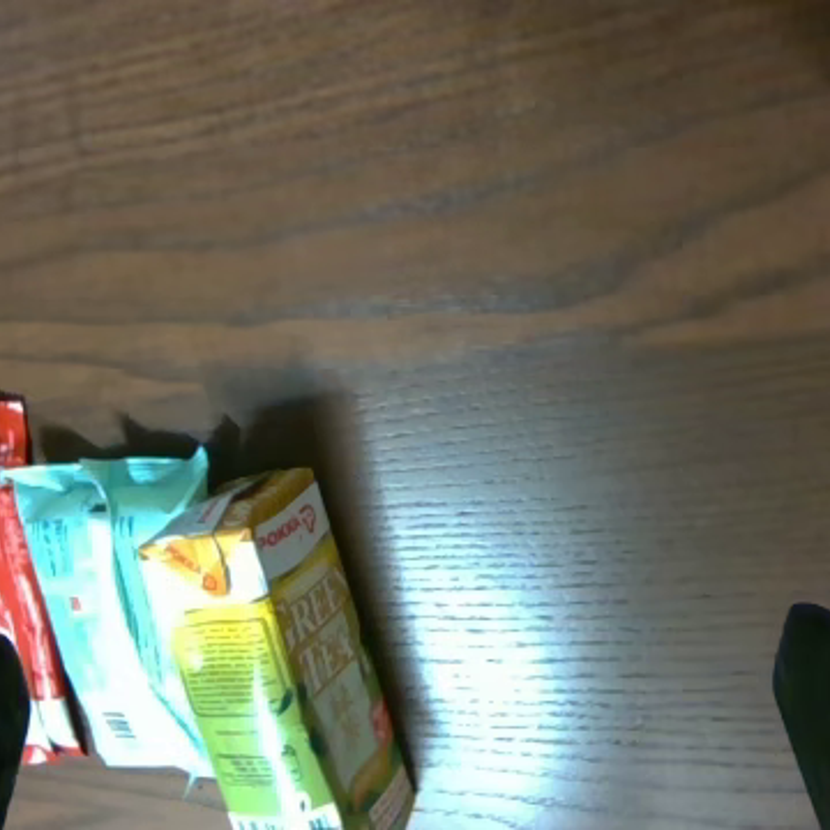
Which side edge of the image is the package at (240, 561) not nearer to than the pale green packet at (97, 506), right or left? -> left
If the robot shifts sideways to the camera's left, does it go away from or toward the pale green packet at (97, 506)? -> toward
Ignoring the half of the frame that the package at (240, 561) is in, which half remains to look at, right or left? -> right
